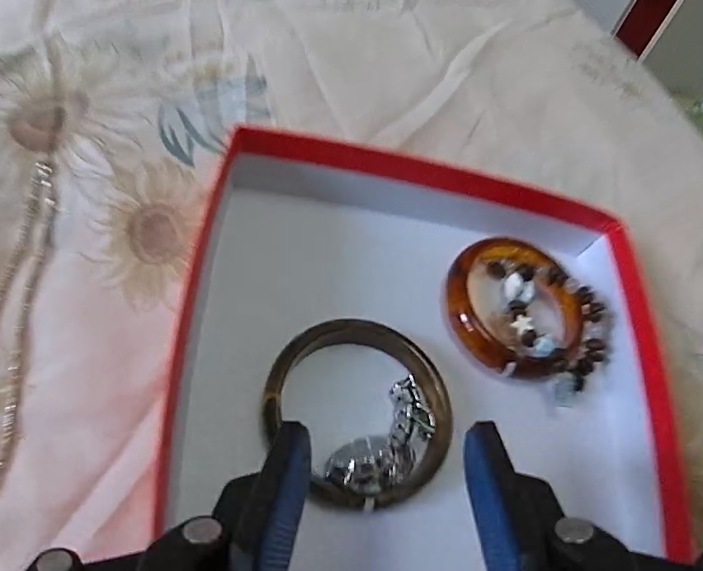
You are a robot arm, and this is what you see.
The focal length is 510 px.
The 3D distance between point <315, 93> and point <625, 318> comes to 21.3 centimeters.
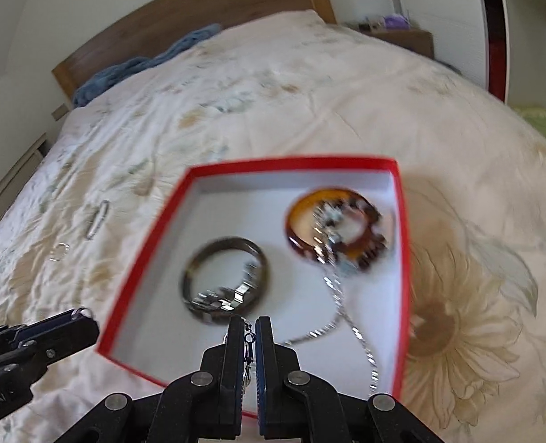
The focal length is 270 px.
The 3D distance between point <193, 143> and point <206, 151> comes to 5.6 centimeters.
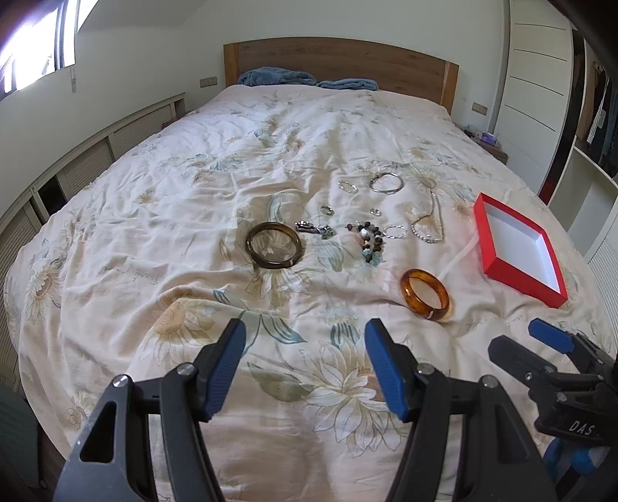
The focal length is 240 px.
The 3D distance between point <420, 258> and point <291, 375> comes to 24.2 centimeters.
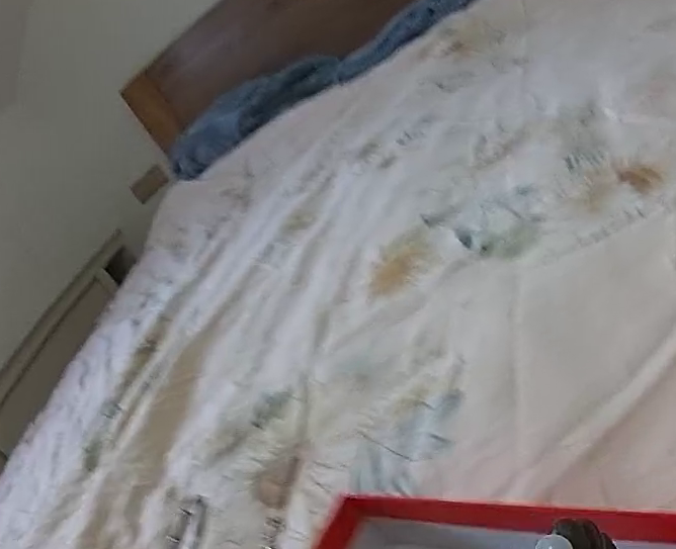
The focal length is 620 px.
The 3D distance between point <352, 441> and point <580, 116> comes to 39.4 centimeters.
